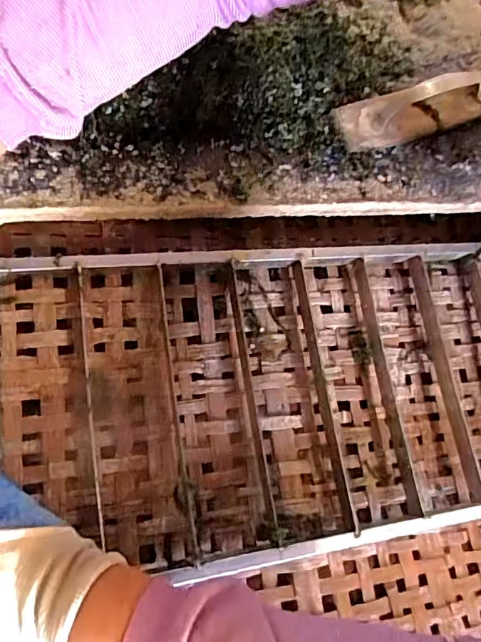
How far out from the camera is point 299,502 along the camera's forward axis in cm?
41.0

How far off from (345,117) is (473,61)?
0.236m

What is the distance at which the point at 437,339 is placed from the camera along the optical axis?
49.5 centimetres

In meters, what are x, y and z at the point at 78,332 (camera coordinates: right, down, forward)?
(-0.129, 0.009, 0.393)

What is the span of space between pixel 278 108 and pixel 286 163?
5.2cm

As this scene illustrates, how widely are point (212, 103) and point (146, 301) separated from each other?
17.9 cm

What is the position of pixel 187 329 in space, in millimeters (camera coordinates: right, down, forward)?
(-46, 7, 422)

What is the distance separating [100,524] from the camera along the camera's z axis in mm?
361

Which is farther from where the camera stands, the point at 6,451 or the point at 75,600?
the point at 6,451

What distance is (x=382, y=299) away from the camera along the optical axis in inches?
19.31

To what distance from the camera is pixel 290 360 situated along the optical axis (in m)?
0.442

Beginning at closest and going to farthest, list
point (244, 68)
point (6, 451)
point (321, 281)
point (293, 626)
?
point (293, 626) < point (6, 451) < point (244, 68) < point (321, 281)

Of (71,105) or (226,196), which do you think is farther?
(226,196)

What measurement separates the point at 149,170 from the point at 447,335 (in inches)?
12.77

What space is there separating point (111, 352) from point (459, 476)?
33.1cm

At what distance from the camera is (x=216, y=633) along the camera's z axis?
0.255 metres

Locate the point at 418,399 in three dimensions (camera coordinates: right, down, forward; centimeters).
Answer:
(16.5, 7.3, 47.6)

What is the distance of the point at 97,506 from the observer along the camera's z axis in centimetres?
36.4

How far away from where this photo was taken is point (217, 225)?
17.88 inches

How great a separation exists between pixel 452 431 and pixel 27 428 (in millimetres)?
373

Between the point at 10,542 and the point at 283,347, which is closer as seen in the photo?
the point at 10,542

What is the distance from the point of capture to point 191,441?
400mm

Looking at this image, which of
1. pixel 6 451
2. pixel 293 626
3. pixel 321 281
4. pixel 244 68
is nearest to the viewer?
pixel 293 626
